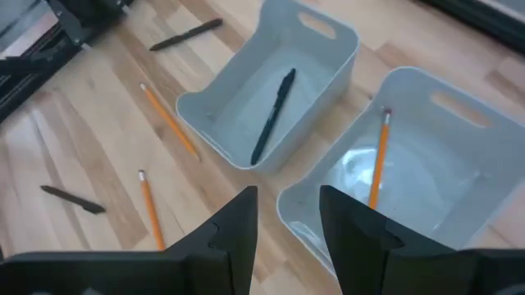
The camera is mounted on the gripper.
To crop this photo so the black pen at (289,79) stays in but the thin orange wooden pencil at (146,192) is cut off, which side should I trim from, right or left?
left
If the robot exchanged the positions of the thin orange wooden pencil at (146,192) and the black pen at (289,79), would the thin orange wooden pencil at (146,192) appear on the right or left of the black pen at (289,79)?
right
